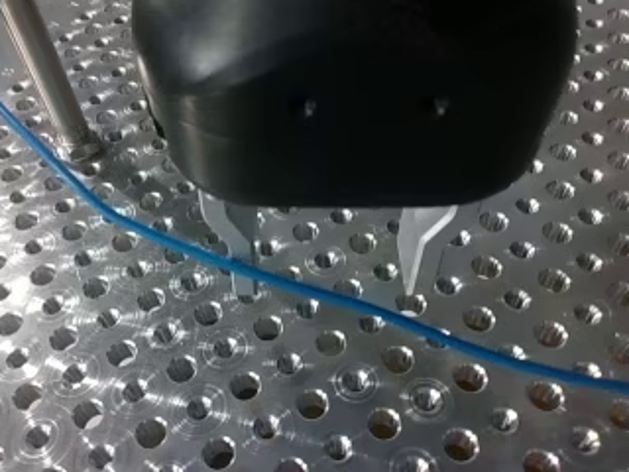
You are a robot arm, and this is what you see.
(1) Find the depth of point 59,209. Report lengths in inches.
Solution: 8.7
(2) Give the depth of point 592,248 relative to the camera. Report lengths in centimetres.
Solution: 19.7
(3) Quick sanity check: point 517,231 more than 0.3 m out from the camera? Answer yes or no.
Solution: no
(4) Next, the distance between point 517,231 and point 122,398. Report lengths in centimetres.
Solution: 13.6
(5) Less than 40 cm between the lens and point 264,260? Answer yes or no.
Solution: yes
